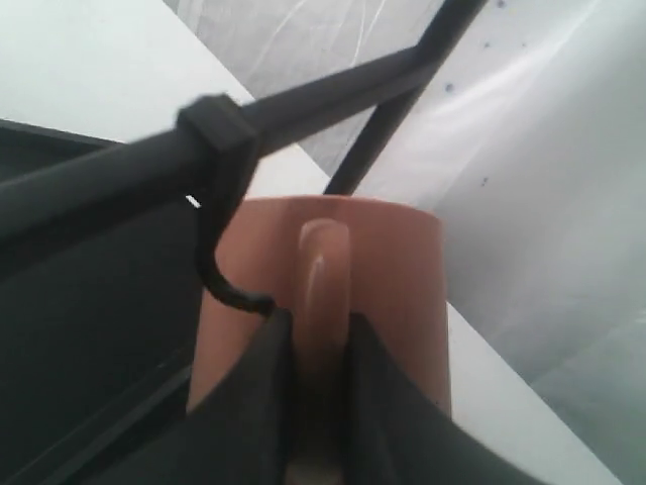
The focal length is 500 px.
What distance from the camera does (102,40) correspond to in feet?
2.147

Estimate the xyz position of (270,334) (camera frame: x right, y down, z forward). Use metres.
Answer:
(-0.011, 0.023, 0.103)

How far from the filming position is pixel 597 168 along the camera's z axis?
50.2cm

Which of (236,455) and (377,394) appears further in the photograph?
(377,394)

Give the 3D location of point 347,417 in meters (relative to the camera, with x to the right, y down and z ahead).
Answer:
(0.005, 0.039, 0.100)

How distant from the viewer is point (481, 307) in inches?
25.93

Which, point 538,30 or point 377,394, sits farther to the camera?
point 538,30

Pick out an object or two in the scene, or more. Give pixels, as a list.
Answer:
- pink mug (389, 273)
- rack hook (209, 243)

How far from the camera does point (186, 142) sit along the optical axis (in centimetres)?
9.9

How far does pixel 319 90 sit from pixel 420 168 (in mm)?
531

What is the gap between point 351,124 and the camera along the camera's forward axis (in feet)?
2.337

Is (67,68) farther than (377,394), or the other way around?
(67,68)

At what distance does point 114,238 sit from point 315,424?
19.5cm

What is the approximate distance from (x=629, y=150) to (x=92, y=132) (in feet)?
1.779

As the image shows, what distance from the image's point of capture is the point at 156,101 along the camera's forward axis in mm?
614

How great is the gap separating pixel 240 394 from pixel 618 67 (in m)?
0.503

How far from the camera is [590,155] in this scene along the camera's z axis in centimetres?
50.1

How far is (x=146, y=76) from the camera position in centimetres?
63.8
